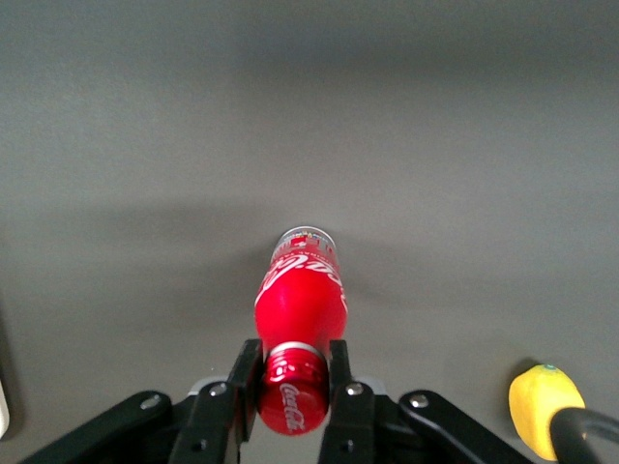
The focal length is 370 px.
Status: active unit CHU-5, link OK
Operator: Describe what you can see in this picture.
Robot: A black gripper is around the capped end of a red bottle with white lettering on a plain grey surface, with a yellow lemon-like object at the lower right and part of a white object at the left edge.
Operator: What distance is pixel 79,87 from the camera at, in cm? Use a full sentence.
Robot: The camera sees pixel 79,87 at a depth of 27.7 cm.
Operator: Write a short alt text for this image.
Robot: Black gripper jaws at a red bottle on a grey surface, with a yellow object to the right.
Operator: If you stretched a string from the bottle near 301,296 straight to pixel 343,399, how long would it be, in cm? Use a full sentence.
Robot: The bottle near 301,296 and pixel 343,399 sit about 7.9 cm from each other.
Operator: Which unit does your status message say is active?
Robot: The active unit is CHU-5.
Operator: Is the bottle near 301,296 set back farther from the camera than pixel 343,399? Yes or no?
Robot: Yes.
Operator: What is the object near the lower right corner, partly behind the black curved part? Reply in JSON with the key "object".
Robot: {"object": "yellow lemon-like object"}
